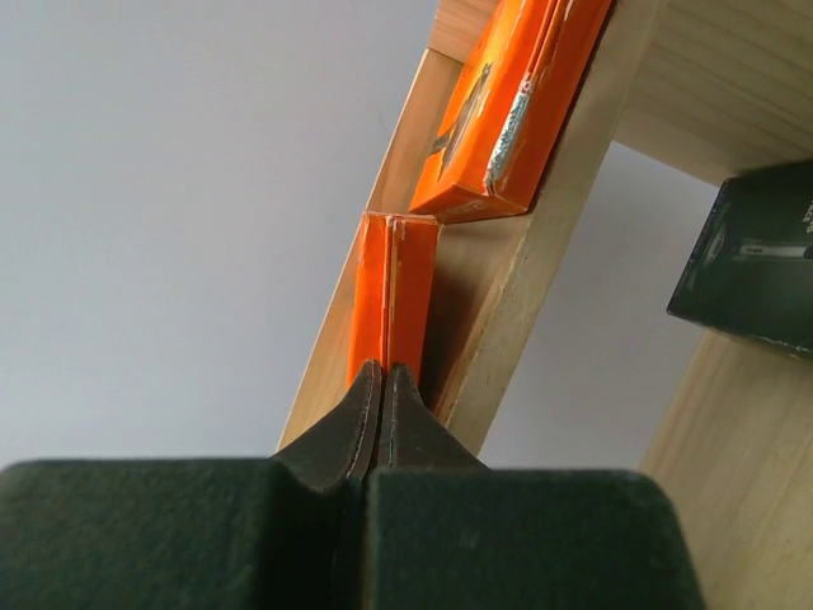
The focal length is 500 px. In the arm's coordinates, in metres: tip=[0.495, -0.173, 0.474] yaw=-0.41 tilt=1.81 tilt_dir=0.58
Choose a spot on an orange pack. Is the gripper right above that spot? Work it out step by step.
Orange pack: at (396, 244)
Where the gripper would land: (388, 373)
Offset right in the picture ~ 0.036 m
Offset up in the picture ~ 0.003 m
Picture right, in the arm's axes = (cos(yaw), sin(yaw)) = (cos(-0.41), sin(-0.41)) = (0.917, -0.399)
Picture up, in the arm's axes = (-sin(yaw), cos(yaw)) = (0.399, 0.917)
Move = offset right * picture right + offset up * picture up = 0.036 * (0.917, -0.399) + 0.003 * (0.399, 0.917) = (0.034, -0.012) m
New position = tip + move = (0.495, -0.173) + (0.034, -0.012) = (0.529, -0.185) m
Length of the move = sqrt(0.034**2 + (-0.012)**2) = 0.036 m
Lined up (within 0.02 m)? 0.036 >= 0.02, so no
